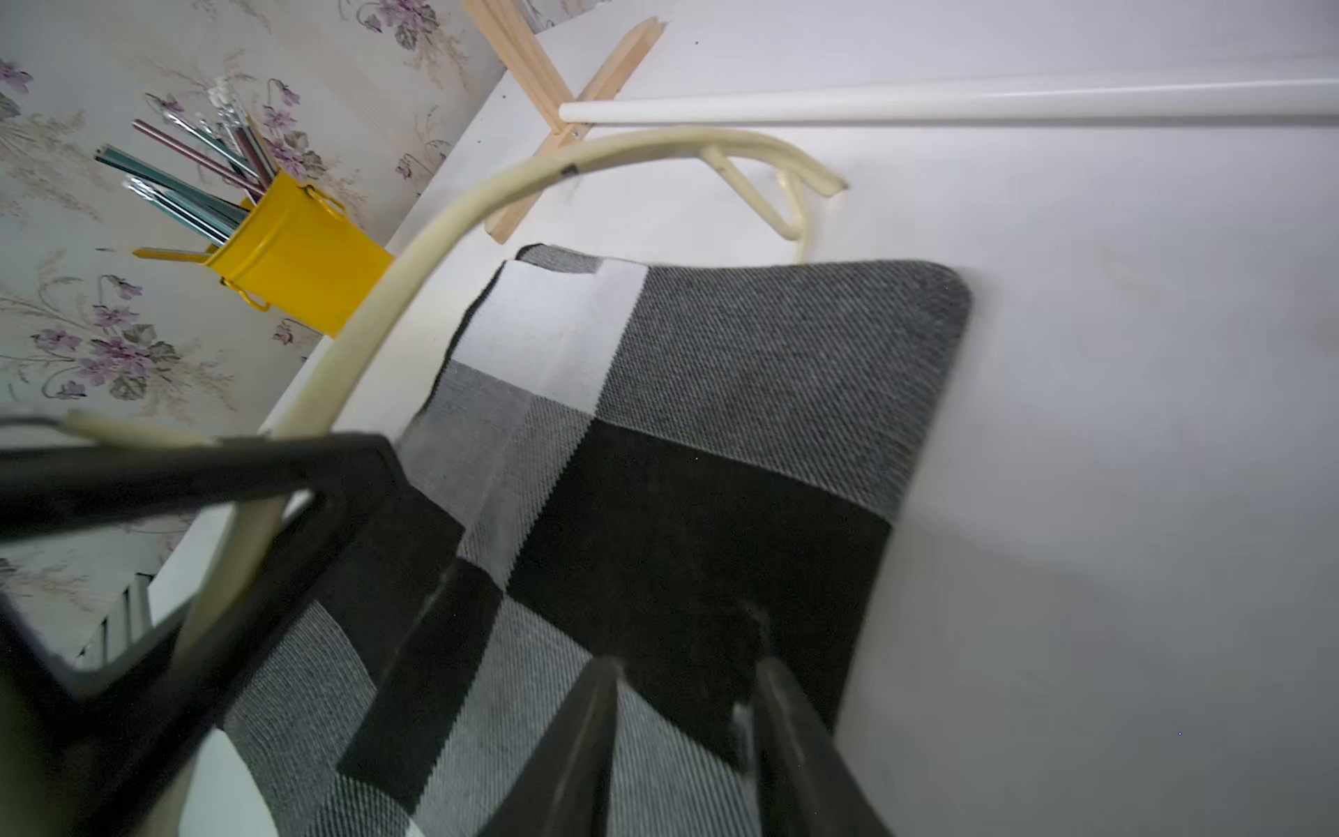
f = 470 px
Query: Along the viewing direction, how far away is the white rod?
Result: 21.3cm.
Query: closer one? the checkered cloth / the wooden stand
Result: The checkered cloth.
